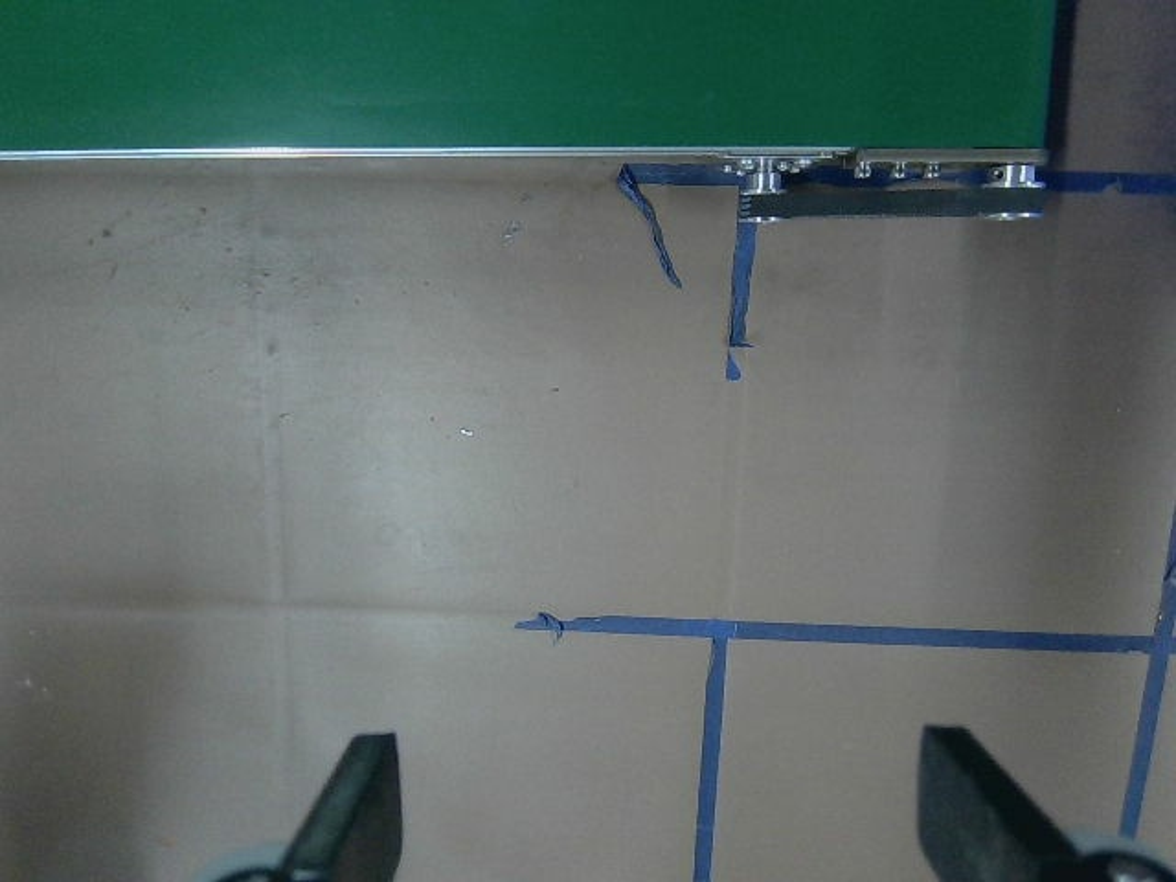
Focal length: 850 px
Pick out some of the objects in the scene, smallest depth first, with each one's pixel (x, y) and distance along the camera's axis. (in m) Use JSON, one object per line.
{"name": "blue tape", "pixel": [1143, 184], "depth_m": 0.418}
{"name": "blue tape", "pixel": [627, 182], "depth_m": 0.428}
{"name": "blue tape", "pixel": [746, 232], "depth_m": 0.431}
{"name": "blue tape", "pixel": [715, 682], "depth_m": 0.479}

